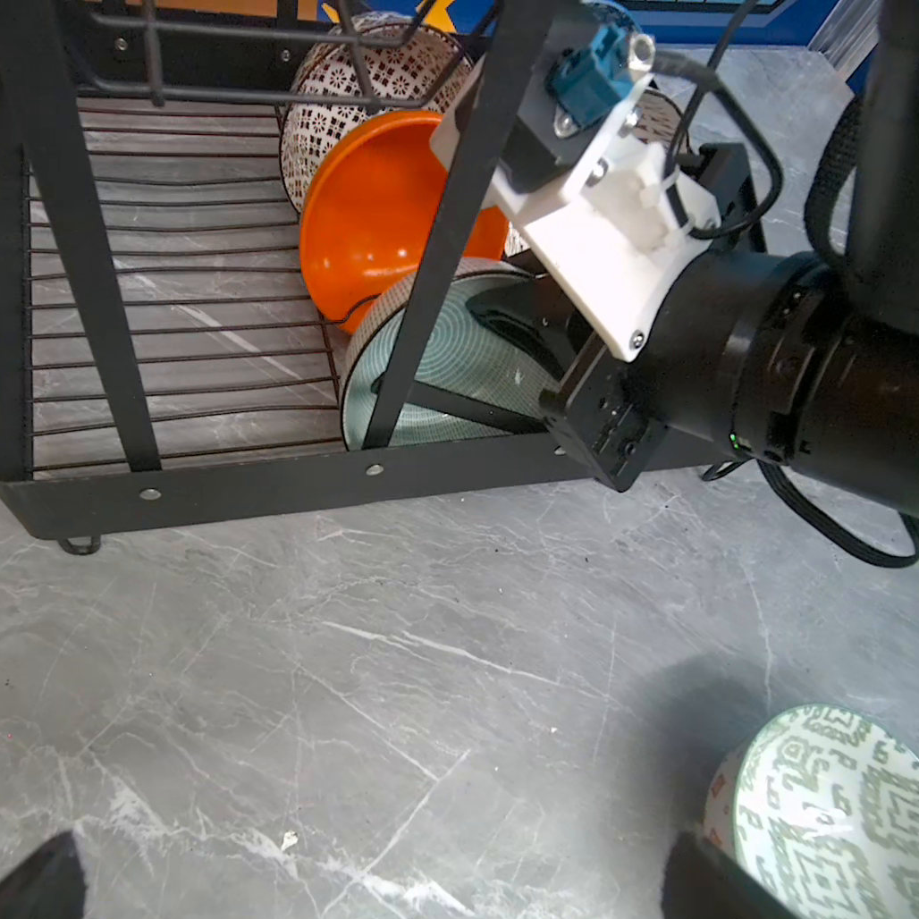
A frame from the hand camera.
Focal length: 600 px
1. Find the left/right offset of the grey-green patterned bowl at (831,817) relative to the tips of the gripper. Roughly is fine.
Right by 23 cm.
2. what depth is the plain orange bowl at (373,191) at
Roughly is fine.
About 31 cm.
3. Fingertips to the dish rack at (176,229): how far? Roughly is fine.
About 37 cm.
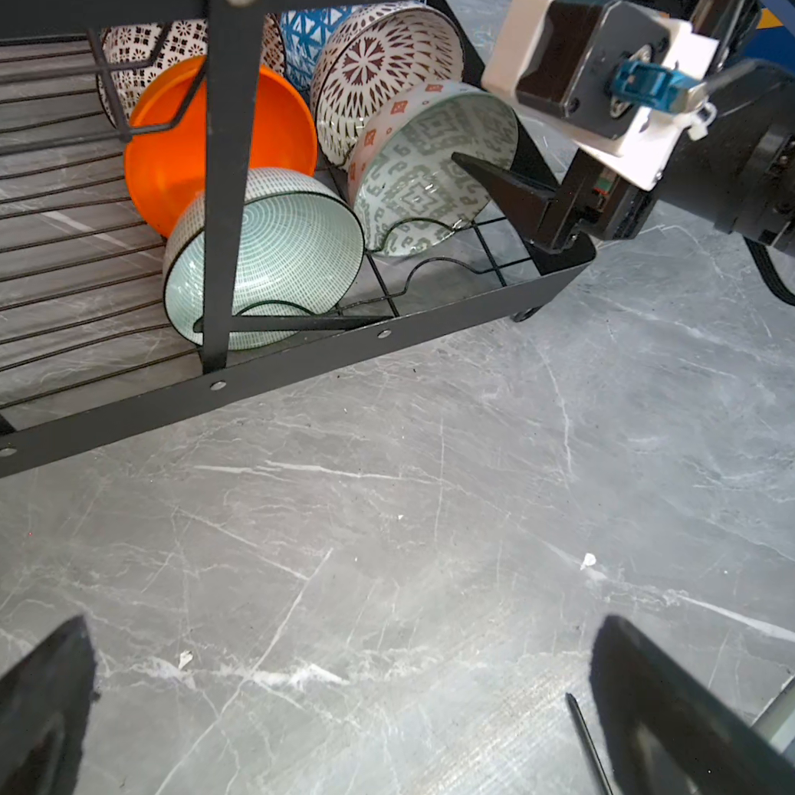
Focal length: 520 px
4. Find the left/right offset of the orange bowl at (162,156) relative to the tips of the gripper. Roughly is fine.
Left by 10 cm.
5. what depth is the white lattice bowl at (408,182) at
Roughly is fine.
About 36 cm.
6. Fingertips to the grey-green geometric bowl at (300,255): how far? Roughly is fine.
About 24 cm.
